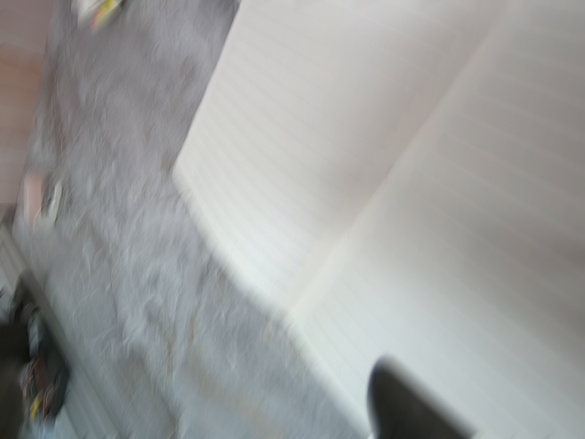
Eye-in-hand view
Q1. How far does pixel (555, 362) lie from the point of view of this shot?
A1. 149 mm

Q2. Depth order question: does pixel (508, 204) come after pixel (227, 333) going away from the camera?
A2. No

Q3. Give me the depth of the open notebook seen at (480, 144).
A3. 159 mm

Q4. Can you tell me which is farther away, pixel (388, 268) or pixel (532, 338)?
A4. Pixel (388, 268)

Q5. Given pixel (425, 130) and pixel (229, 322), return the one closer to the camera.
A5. Pixel (425, 130)

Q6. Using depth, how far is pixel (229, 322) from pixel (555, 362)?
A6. 148 mm

